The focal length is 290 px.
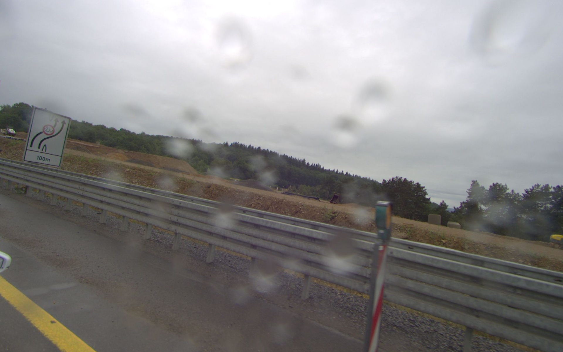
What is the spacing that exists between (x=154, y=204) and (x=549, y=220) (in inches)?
3280

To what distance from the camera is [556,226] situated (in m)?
60.6

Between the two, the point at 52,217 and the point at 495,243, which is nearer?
the point at 52,217

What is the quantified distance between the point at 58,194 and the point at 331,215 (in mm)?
9757

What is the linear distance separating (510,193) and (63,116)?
274ft

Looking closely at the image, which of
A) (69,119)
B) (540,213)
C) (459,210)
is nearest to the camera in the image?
(69,119)

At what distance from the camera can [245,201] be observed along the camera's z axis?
15.1 metres

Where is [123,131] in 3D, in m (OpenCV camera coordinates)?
(-7.01, -2.22, 12.77)

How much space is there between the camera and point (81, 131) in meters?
11.9

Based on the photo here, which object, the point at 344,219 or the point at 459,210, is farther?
the point at 459,210

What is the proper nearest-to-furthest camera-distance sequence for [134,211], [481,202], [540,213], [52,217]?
[134,211], [52,217], [540,213], [481,202]

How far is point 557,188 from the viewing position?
63762 millimetres

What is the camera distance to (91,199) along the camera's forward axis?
768 centimetres

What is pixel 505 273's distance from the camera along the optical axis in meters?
8.62

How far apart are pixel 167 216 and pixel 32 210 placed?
504cm

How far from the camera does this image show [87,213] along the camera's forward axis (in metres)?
8.01

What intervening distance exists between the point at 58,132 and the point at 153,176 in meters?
8.32

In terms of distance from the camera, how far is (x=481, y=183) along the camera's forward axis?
7373 cm

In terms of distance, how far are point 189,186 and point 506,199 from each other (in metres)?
74.8

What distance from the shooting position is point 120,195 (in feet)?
22.3

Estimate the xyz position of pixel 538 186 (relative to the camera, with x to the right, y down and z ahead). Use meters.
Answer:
(58.70, 0.59, 66.45)

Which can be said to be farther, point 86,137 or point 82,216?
point 86,137

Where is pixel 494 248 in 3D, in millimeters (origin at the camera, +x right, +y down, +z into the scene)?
(6793, 2012, 9300)
